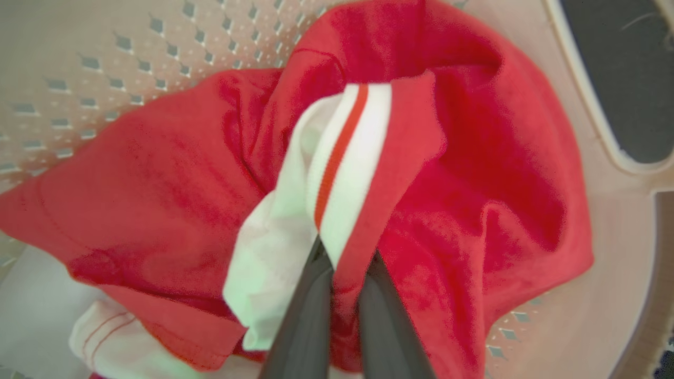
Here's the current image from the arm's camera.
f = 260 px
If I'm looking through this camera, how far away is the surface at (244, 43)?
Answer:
approximately 14.3 cm
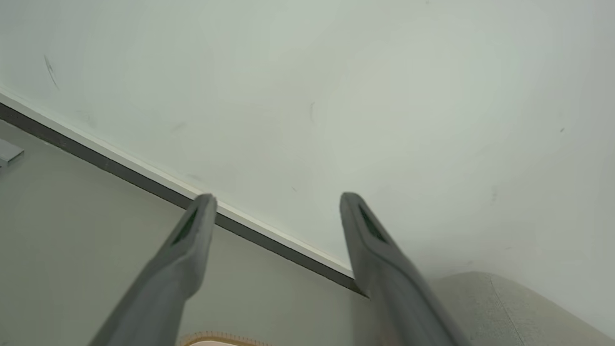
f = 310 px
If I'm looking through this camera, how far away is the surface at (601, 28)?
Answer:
approximately 51.2 cm
